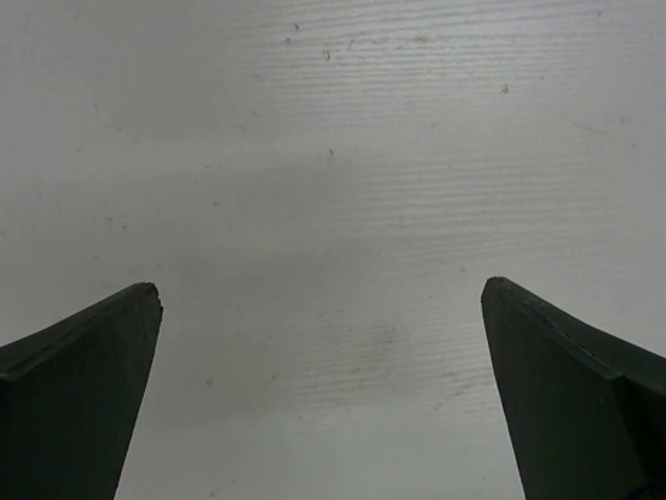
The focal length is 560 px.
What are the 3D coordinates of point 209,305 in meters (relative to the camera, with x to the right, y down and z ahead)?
(-0.060, 0.027, 0.279)

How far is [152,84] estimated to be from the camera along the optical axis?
0.835ft

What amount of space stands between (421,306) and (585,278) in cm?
8.4

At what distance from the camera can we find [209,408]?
291mm

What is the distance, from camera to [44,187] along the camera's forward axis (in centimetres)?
26.4

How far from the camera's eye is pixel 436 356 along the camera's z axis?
11.33 inches

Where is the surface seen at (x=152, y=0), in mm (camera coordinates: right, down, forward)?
(-81, -112, 246)

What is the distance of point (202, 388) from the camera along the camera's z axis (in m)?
0.288

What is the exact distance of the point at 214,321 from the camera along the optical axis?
0.920ft

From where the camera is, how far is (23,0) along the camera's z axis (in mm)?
245

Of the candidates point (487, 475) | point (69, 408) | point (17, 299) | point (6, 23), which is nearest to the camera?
point (69, 408)

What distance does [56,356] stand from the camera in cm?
9.8

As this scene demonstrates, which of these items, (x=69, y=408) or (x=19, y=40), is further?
(x=19, y=40)

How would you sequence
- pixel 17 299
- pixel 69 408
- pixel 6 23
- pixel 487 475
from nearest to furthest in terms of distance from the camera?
pixel 69 408 → pixel 6 23 → pixel 17 299 → pixel 487 475

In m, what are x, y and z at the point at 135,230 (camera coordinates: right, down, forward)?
(-0.094, -0.010, 0.269)

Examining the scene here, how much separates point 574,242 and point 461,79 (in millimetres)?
98

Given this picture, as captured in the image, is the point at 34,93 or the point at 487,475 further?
the point at 487,475

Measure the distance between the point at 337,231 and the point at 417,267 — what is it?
43 mm

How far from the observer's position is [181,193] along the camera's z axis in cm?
26.6

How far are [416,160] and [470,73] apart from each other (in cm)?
4.7

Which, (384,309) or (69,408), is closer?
(69,408)

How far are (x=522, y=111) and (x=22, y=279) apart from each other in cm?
25.4
